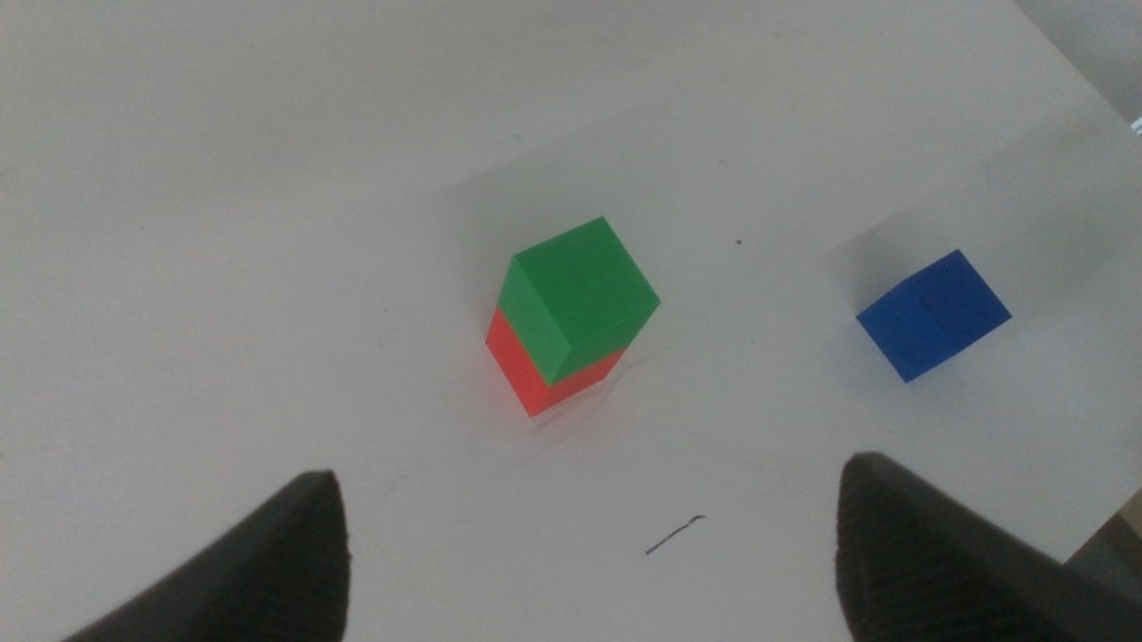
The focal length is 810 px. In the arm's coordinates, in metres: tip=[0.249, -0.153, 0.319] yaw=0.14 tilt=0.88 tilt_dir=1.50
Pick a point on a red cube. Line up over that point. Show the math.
Red cube: pixel (518, 364)
Spot straight below the gripper: below the picture
Error right in the picture ≈ 0.027 m
Error up in the picture ≈ 0.142 m
Picture right, in the arm's axes = (cos(yaw), sin(yaw)) = (cos(0.14), sin(0.14)) = (0.990, 0.140)
Picture up, in the arm's axes = (-sin(yaw), cos(yaw)) = (-0.140, 0.990)
Move = error right × picture right + error up × picture up = 0.027 × (0.990, 0.140) + 0.142 × (-0.140, 0.990) = (0.007, 0.144) m
Goal = tip + move = (0.249, -0.153) + (0.007, 0.144) = (0.256, -0.009) m
Distance to move = √(0.007² + 0.144²) = 0.144 m
Already lined up (within 0.02 m)? 0.144 ≥ 0.02, so no
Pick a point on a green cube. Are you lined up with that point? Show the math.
Green cube: pixel (575, 293)
Spot straight below the gripper: below the picture
Error right in the picture ≈ 0.042 m
Error up in the picture ≈ 0.147 m
Picture right, in the arm's axes = (cos(yaw), sin(yaw)) = (cos(0.14), sin(0.14)) = (0.990, 0.140)
Picture up, in the arm's axes = (-sin(yaw), cos(yaw)) = (-0.140, 0.990)
Move = error right × picture right + error up × picture up = 0.042 × (0.990, 0.140) + 0.147 × (-0.140, 0.990) = (0.021, 0.151) m
Goal = tip + move = (0.249, -0.153) + (0.021, 0.151) = (0.270, -0.002) m
Distance to move = √(0.021² + 0.151²) = 0.152 m
Lined up (within 0.02 m)? 0.152 ≥ 0.02, so no
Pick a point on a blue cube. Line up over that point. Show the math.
Blue cube: pixel (934, 312)
Spot straight below the gripper: below the picture
Error right in the picture ≈ 0.254 m
Error up in the picture ≈ 0.179 m
Picture right, in the arm's axes = (cos(yaw), sin(yaw)) = (cos(0.14), sin(0.14)) = (0.990, 0.140)
Picture up, in the arm's axes = (-sin(yaw), cos(yaw)) = (-0.140, 0.990)
Move = error right × picture right + error up × picture up = 0.254 × (0.990, 0.140) + 0.179 × (-0.140, 0.990) = (0.226, 0.213) m
Goal = tip + move = (0.249, -0.153) + (0.226, 0.213) = (0.475, 0.060) m
Distance to move = √(0.226² + 0.213²) = 0.311 m
Already lined up (within 0.02 m)? 0.311 ≥ 0.02, so no
